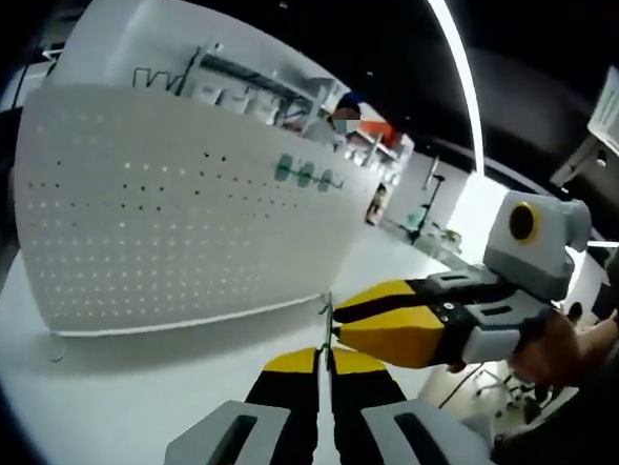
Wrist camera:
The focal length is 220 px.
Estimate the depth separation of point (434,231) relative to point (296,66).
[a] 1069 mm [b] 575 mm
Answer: [a]
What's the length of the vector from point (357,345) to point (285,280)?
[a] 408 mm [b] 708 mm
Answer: [a]
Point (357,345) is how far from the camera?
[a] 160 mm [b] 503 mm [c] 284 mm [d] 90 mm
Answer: [d]
